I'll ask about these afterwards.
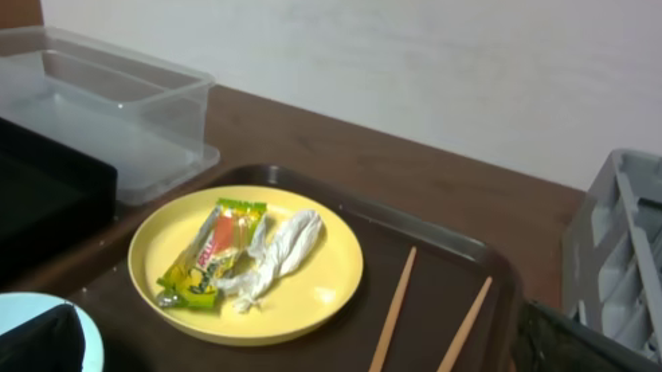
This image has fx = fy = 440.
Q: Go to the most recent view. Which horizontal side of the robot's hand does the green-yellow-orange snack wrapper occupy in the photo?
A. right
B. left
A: B
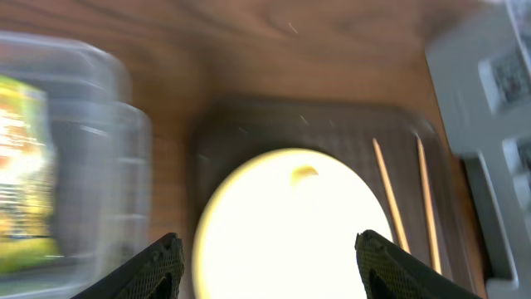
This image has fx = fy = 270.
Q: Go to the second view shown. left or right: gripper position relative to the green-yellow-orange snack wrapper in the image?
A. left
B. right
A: B
